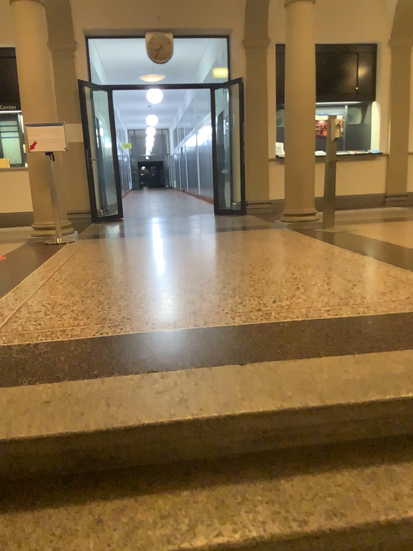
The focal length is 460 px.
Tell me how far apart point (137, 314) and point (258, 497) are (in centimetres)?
132

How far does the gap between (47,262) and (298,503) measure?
3.34 m

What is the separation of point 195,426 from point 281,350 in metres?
0.58

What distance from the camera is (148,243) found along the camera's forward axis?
15.5 ft

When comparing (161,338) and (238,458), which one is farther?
(161,338)

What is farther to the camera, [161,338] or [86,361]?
[161,338]

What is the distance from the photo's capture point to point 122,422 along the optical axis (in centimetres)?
136

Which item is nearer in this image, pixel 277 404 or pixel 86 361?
pixel 277 404

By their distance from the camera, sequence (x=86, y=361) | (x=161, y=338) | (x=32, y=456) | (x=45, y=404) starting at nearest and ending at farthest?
(x=32, y=456)
(x=45, y=404)
(x=86, y=361)
(x=161, y=338)

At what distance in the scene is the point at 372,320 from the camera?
84.4 inches

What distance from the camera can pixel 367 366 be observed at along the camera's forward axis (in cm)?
166

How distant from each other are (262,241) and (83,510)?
3.65m

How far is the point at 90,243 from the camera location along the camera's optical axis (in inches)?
196

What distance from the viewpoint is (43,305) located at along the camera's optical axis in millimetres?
2658

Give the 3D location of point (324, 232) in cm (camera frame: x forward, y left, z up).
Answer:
(497, -130, 40)

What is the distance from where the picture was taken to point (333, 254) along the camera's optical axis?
3.83 m

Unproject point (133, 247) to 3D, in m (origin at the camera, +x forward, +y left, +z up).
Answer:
(4.55, 0.72, 0.22)

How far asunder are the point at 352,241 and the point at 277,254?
91cm

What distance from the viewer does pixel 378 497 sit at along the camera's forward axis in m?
1.22

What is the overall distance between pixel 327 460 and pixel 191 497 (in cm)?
43

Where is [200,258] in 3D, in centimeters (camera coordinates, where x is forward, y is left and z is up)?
(388, 5, 9)

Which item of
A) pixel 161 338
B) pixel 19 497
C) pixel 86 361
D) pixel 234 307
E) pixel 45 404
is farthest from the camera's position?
pixel 234 307

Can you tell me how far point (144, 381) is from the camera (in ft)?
5.32
